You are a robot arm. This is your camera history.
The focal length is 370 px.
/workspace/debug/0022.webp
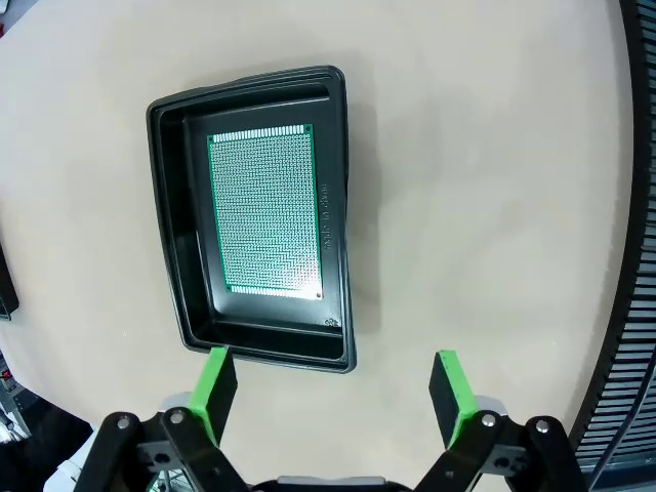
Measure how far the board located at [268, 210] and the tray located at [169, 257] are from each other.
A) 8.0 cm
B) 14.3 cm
A
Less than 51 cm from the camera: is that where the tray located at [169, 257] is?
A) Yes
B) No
A
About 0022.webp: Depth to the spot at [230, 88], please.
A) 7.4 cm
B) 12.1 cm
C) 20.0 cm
C
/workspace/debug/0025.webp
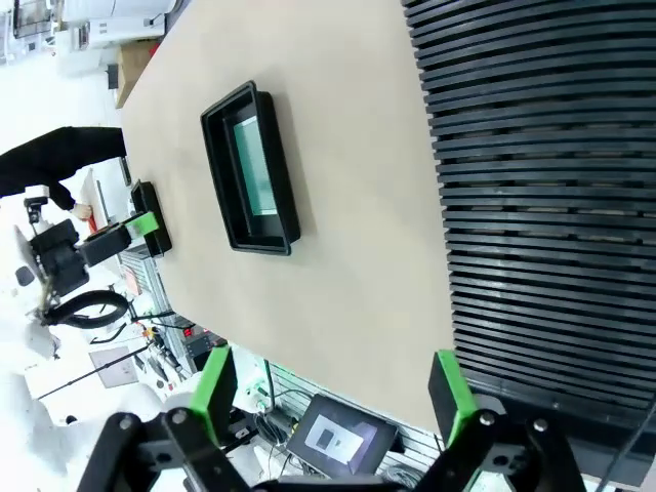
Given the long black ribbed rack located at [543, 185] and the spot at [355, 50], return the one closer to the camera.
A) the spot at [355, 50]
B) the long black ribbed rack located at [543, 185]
B
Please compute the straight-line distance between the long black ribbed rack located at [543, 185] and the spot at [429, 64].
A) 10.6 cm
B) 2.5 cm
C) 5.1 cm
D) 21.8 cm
A
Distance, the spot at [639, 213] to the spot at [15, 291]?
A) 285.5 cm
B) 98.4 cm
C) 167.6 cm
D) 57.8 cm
D
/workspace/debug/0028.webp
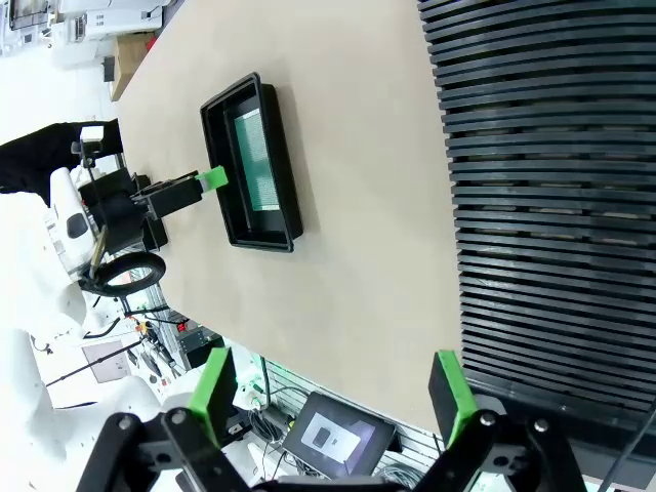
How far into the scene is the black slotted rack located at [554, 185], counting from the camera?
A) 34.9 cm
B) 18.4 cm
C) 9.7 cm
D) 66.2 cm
B
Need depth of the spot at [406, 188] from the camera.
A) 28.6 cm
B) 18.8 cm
A
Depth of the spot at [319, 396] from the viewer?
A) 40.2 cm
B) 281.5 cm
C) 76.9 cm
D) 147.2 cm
C
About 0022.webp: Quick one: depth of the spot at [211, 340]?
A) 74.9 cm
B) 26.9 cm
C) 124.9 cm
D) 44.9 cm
B
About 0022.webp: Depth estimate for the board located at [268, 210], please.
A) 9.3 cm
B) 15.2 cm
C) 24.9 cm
C
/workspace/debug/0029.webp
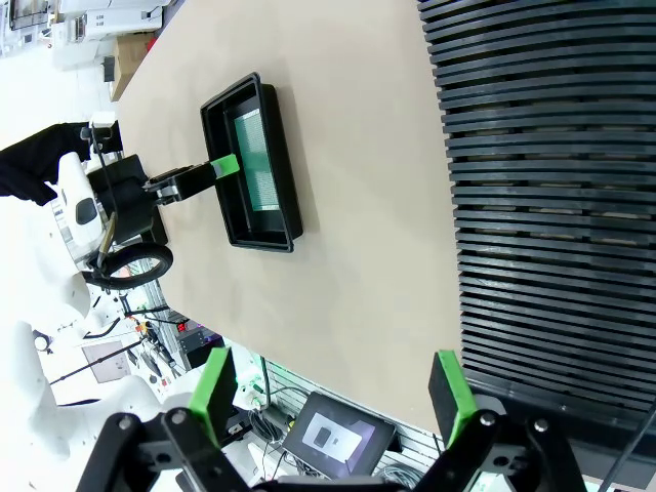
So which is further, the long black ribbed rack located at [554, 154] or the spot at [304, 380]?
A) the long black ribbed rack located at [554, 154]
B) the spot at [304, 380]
B
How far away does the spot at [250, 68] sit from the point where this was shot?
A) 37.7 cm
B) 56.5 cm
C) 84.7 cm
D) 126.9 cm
A
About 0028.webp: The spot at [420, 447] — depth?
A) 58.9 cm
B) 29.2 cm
A
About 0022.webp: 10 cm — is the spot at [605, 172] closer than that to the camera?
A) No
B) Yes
A
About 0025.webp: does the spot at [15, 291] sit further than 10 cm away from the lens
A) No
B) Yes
B
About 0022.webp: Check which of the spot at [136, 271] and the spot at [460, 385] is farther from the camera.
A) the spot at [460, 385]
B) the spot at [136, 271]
B
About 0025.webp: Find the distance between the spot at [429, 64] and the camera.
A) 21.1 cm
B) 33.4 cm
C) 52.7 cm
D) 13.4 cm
A
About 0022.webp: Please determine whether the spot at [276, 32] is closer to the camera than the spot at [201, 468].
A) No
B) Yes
A
